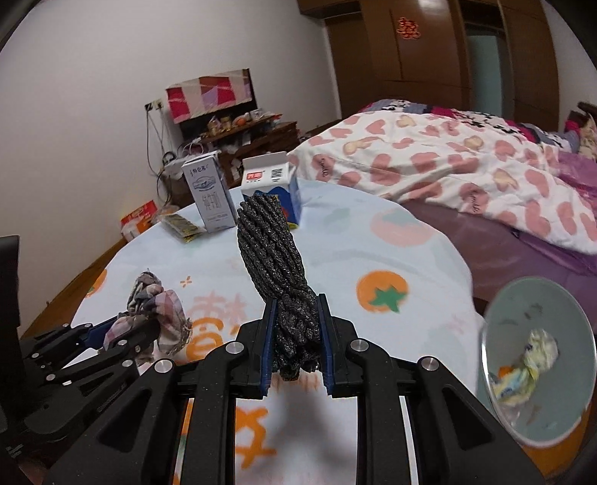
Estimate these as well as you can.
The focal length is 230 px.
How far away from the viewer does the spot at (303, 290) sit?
0.4 ft
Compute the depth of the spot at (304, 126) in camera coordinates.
10.4 ft
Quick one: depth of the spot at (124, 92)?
4.1 ft
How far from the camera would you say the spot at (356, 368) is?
0.2 ft
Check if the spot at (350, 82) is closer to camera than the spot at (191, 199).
No
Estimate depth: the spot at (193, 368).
0.2 ft
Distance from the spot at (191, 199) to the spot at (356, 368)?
6.0 ft
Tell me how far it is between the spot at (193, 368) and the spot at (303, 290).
0.2 ft
